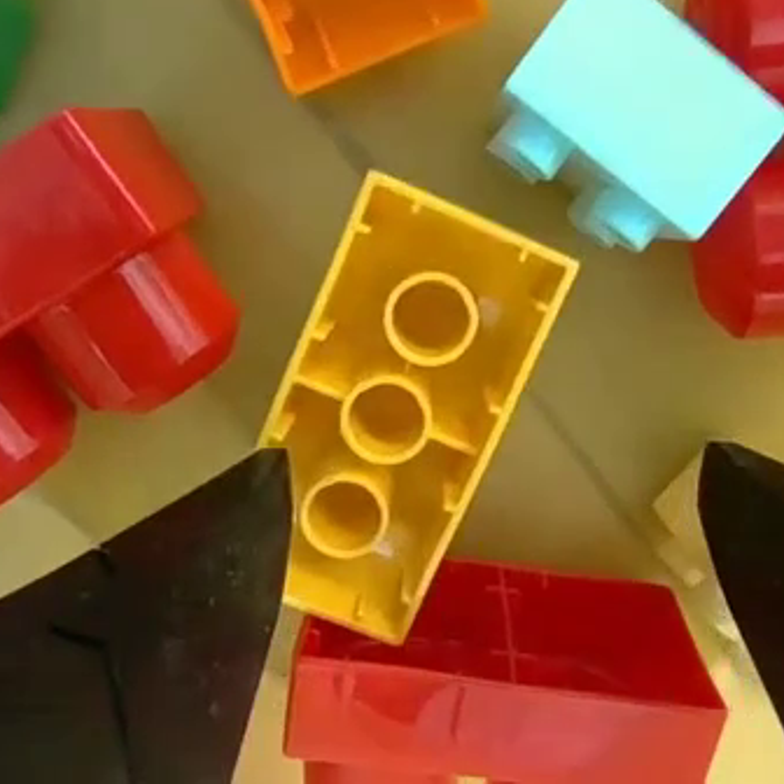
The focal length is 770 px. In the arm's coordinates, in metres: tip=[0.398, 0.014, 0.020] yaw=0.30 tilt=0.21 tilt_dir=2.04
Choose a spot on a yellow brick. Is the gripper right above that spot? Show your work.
Yellow brick: pixel (442, 290)
Spot straight below the gripper: (508, 443)
Error right in the image ≈ -0.011 m
Error up in the image ≈ 0.029 m
Image right, in the arm's axes = (cos(yaw), sin(yaw)) = (cos(0.30), sin(0.30)) = (0.955, 0.296)
Image up, in the arm's axes = (-sin(yaw), cos(yaw)) = (-0.296, 0.955)
Move = error right × image right + error up × image up = -0.011 × (0.955, 0.296) + 0.029 × (-0.296, 0.955) = (-0.019, 0.024) m
New position = tip + move = (0.398, 0.014) + (-0.019, 0.024) = (0.379, 0.038) m
Distance to move = √((-0.019)² + 0.024²) = 0.031 m
Lined up (within 0.02 m)? 0.031 ≥ 0.02, so no
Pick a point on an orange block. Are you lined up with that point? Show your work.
Orange block: pixel (355, 3)
Spot straight below the gripper: (508, 443)
Error right in the image ≈ -0.023 m
Error up in the image ≈ 0.069 m
Image right, in the arm's axes = (cos(yaw), sin(yaw)) = (cos(0.30), sin(0.30)) = (0.955, 0.296)
Image up, in the arm's axes = (-sin(yaw), cos(yaw)) = (-0.296, 0.955)
Move = error right × image right + error up × image up = -0.023 × (0.955, 0.296) + 0.069 × (-0.296, 0.955) = (-0.042, 0.059) m
New position = tip + move = (0.398, 0.014) + (-0.042, 0.059) = (0.356, 0.073) m
Distance to move = √((-0.042)² + 0.059²) = 0.072 m
Lined up (within 0.02 m)? 0.072 ≥ 0.02, so no
